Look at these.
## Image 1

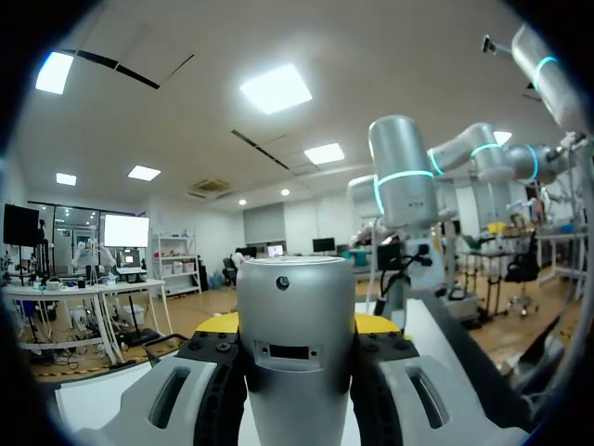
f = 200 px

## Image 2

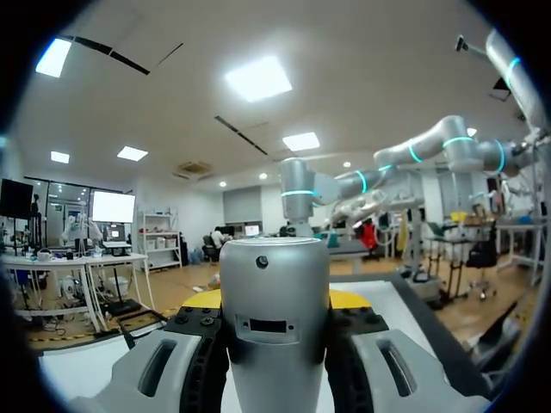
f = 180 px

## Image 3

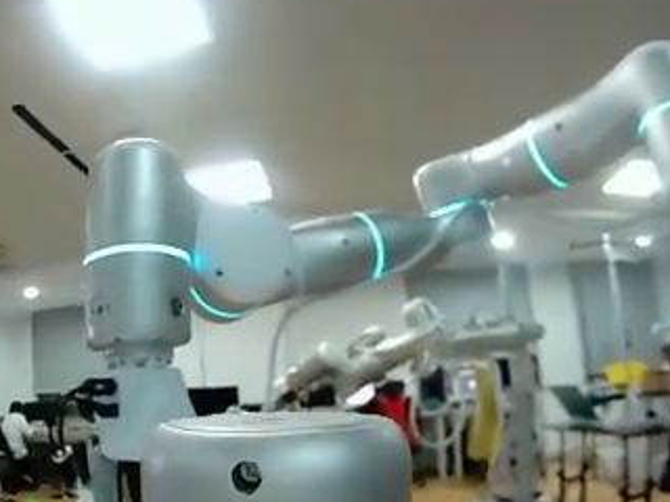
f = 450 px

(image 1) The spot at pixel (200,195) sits 4.62 m from the camera.
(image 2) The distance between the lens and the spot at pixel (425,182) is 4.08 m.
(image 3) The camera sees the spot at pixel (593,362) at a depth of 4.45 m.
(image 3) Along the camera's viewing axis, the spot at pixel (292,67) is 2.28 m out.
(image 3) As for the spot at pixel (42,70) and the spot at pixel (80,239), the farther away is the spot at pixel (80,239).
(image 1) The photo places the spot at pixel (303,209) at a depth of 5.45 m.
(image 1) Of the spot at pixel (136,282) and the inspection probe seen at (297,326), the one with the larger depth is the spot at pixel (136,282).
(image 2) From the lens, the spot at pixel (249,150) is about 3.59 m away.
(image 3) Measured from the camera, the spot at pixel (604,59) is 2.12 m away.
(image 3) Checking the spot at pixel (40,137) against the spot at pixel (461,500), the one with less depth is the spot at pixel (40,137).
